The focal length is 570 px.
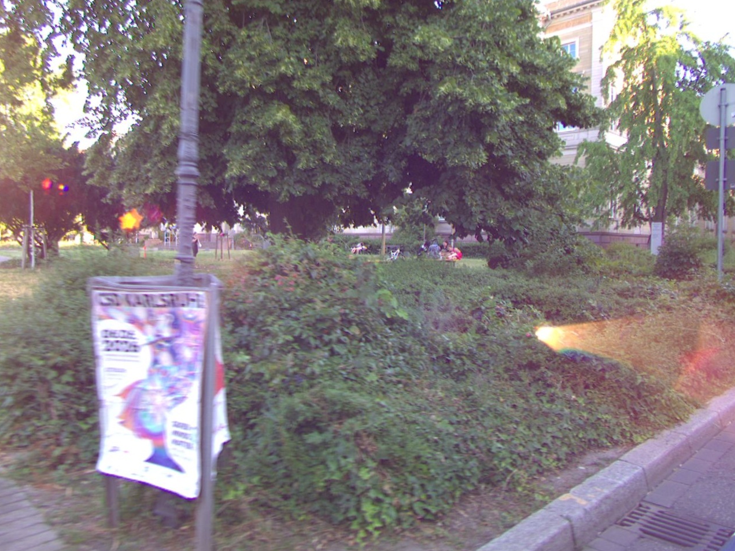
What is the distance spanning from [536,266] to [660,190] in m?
29.4

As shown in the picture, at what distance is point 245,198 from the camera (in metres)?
13.8

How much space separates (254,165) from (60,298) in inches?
208

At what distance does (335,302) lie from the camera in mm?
4782

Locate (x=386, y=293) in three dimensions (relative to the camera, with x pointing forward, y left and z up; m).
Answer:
(6.05, -0.18, -0.18)

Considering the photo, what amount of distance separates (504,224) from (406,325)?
6.40m

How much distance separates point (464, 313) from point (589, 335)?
1623mm

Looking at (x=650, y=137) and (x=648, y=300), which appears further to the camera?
(x=650, y=137)

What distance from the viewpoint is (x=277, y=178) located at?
9.86 metres

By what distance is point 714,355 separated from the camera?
634 centimetres

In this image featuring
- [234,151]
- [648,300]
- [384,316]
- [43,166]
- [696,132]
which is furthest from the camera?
[696,132]

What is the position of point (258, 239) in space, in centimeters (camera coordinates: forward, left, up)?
(588, 113, 36)

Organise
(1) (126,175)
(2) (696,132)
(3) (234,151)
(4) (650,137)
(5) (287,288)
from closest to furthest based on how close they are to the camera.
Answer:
(5) (287,288) < (3) (234,151) < (1) (126,175) < (2) (696,132) < (4) (650,137)

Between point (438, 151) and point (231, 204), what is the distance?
21.2ft

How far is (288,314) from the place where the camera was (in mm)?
4465

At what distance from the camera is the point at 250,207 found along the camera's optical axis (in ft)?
47.6

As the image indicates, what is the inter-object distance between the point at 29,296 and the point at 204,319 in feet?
4.85

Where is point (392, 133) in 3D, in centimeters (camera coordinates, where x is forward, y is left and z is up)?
(1069, -46, 254)

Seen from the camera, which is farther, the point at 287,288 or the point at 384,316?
the point at 384,316

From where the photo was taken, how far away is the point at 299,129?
9582 millimetres

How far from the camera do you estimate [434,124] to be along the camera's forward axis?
9.18 meters

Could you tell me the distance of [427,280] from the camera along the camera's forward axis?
7904 millimetres

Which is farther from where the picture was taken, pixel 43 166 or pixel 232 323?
pixel 43 166
